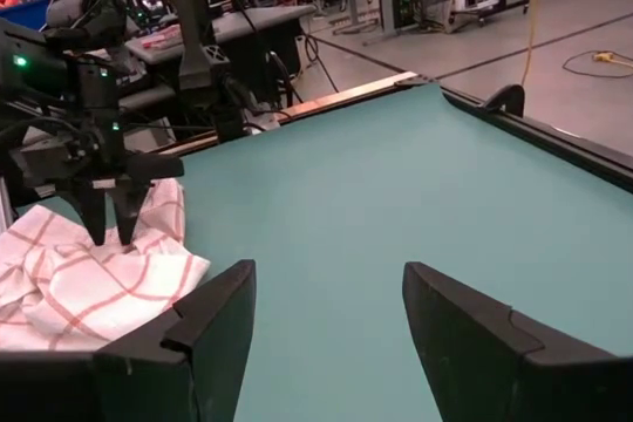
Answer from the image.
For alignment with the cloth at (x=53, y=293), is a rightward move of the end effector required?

Nope.

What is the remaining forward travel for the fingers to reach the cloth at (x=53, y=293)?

Approximately 0.210 meters.

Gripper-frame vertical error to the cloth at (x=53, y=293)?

0.140 meters down.

